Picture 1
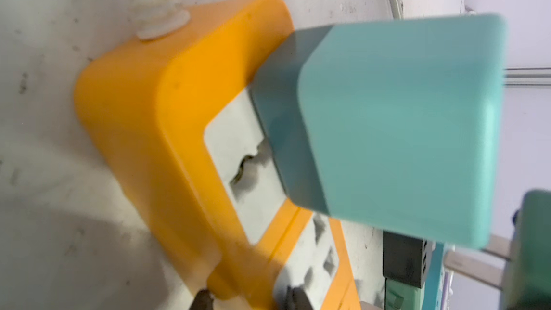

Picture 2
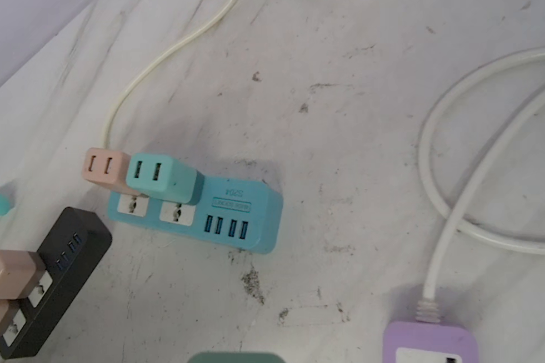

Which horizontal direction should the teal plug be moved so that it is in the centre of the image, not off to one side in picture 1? Left
